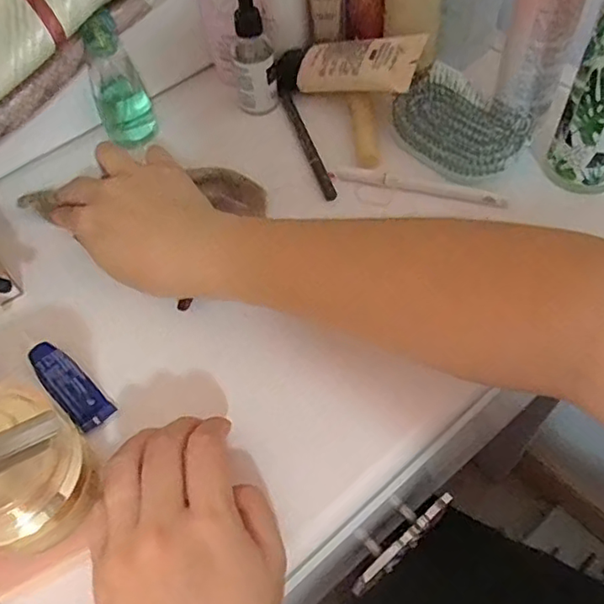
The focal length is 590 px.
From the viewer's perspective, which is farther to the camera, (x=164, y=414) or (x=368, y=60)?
(x=368, y=60)

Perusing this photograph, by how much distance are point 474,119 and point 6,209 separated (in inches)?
14.02

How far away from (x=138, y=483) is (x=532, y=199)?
1.046ft

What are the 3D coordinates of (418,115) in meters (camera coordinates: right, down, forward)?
(0.088, -0.141, 0.447)

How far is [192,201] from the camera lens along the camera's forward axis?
36.1 cm

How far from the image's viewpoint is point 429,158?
1.438 ft

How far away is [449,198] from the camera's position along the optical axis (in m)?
0.421

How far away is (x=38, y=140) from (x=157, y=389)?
257 mm

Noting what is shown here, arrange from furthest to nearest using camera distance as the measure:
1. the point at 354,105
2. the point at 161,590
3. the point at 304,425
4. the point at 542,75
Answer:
the point at 354,105 > the point at 542,75 > the point at 304,425 > the point at 161,590

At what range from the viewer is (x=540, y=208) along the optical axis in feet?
1.364

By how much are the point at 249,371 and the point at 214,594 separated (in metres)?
0.132

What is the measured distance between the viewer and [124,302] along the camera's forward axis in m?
0.389

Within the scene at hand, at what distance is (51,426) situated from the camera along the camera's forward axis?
0.266 meters

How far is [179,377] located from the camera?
362 mm

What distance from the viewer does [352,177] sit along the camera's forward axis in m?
0.438

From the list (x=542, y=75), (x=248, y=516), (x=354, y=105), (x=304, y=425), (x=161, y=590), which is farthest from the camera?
(x=354, y=105)

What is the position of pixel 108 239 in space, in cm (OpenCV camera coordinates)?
(-11.8, -3.8, 35.9)

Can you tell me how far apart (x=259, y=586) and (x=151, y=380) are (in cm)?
14.5

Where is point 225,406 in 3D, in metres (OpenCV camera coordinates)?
(-0.045, 0.062, 0.349)

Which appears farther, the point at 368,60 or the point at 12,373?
the point at 368,60

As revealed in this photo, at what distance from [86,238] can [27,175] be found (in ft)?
0.444

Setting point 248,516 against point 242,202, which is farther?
point 242,202

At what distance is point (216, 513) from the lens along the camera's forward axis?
0.265 metres
